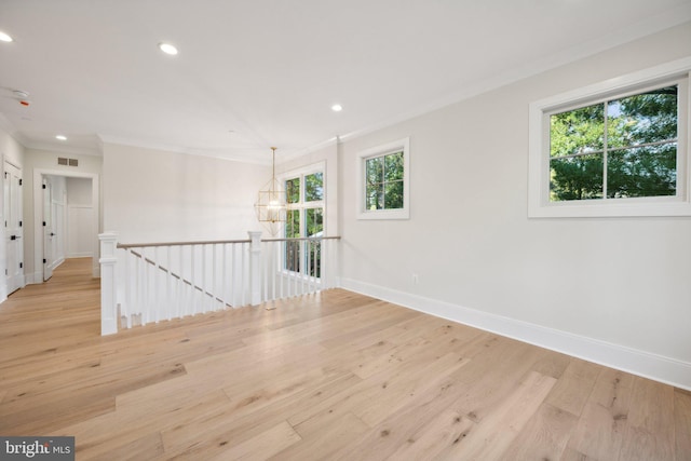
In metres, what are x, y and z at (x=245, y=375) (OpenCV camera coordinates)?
(-0.72, 1.04, 2.03)

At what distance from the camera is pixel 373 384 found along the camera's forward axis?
75.9 inches

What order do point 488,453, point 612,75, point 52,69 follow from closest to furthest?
point 488,453, point 612,75, point 52,69

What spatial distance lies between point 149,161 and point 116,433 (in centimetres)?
481

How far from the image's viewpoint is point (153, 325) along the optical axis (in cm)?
297

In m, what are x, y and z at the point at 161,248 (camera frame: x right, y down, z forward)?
(-3.31, 0.33, 5.08)

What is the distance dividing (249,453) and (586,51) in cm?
362

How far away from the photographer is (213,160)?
5703mm

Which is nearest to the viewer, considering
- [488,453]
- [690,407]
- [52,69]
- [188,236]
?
[488,453]

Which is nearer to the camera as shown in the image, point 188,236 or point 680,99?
point 680,99

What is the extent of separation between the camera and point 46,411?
5.29 ft

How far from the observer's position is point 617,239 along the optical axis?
218 centimetres

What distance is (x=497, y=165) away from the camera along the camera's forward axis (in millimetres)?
2822

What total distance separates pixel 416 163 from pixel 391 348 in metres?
2.23

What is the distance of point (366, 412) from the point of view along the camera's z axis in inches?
64.7

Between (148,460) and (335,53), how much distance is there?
2939 mm

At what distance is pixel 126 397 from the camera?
1.75 metres

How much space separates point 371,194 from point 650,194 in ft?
9.57

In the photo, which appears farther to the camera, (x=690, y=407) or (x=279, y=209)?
(x=279, y=209)

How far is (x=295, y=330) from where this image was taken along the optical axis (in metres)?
2.86

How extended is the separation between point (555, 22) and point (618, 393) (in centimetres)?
261

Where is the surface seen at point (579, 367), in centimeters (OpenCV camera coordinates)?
(181, 106, 218)
